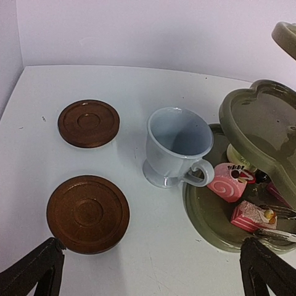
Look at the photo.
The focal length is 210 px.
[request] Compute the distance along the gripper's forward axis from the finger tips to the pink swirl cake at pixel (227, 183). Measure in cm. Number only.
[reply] 17.7
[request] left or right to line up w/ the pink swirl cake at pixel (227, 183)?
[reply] right
